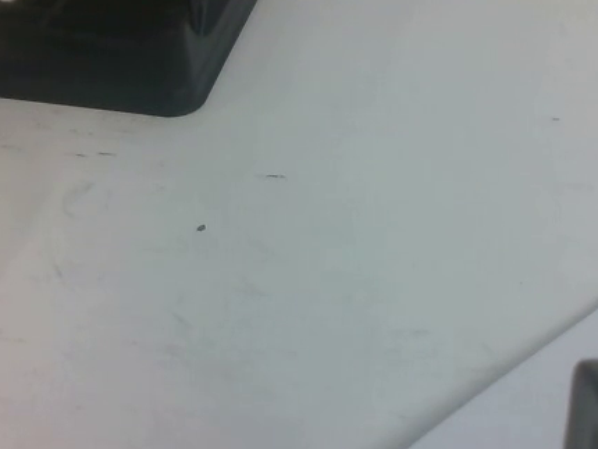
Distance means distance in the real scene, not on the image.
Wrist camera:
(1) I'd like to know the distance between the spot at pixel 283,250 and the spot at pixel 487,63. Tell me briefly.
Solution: ~19.5 centimeters
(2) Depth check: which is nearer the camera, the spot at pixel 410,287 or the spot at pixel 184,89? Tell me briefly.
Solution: The spot at pixel 410,287, it seems.
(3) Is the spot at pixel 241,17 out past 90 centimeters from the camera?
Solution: No.
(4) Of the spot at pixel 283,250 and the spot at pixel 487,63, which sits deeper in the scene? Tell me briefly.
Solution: the spot at pixel 487,63
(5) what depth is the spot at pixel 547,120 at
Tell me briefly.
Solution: Approximately 41.6 centimeters.
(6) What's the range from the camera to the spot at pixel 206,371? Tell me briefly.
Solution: 28.5 centimeters, roughly.
